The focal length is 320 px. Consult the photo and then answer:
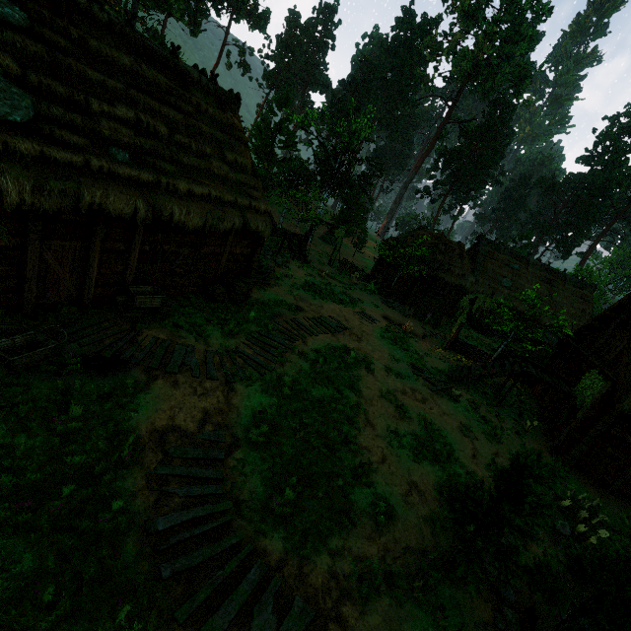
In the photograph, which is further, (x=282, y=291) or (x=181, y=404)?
(x=282, y=291)

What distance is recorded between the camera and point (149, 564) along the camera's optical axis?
511cm

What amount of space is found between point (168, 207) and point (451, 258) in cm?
2429

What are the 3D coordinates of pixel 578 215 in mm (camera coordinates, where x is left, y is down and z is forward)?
(-46585, -17743, 55938)

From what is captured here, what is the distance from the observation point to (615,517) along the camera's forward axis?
11203mm

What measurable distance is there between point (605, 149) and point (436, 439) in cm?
7254

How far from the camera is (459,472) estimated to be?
405 inches

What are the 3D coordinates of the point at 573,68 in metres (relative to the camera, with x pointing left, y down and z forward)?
(-61.85, -59.25, 75.69)

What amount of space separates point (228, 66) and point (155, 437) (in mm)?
60181

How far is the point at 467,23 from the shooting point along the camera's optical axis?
162 ft

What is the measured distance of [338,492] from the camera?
7777mm

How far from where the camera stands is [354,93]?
54.3 meters

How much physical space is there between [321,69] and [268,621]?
76.5 m

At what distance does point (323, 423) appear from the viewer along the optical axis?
9.44 meters

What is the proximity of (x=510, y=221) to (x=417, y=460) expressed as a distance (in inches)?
2713

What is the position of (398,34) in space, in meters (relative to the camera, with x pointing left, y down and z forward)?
(-15.31, -51.72, 57.97)

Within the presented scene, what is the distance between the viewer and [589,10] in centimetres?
7538

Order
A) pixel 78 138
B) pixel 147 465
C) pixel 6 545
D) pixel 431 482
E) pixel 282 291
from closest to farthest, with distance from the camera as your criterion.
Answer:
pixel 6 545, pixel 147 465, pixel 78 138, pixel 431 482, pixel 282 291

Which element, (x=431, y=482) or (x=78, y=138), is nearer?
(x=78, y=138)

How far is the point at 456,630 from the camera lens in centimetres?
617

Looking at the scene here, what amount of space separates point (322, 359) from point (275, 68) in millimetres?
60028

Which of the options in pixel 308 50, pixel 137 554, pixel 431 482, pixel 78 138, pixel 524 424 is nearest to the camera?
pixel 137 554

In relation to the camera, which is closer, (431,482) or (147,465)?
(147,465)
